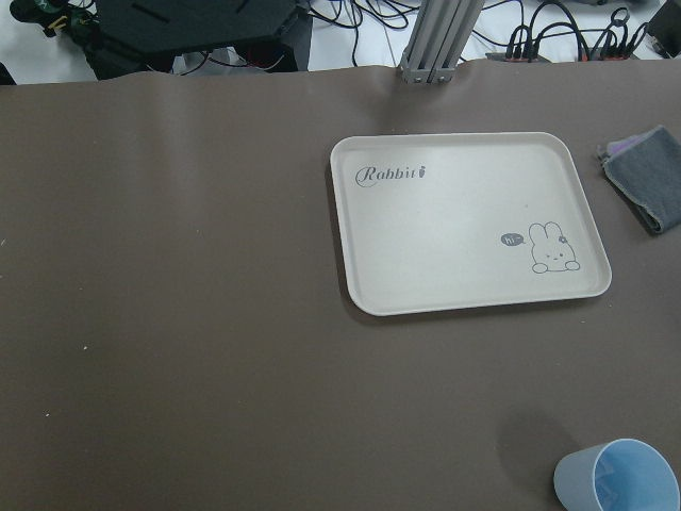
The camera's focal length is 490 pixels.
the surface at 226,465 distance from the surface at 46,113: 436 mm
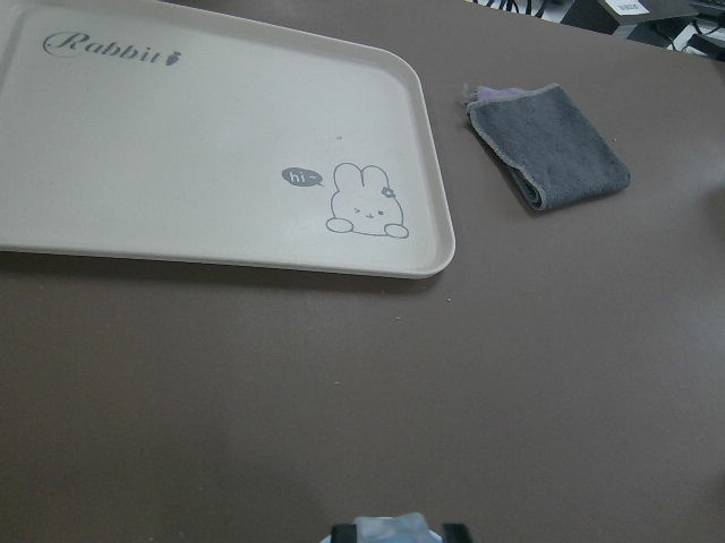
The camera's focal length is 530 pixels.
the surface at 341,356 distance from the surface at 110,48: 271 mm
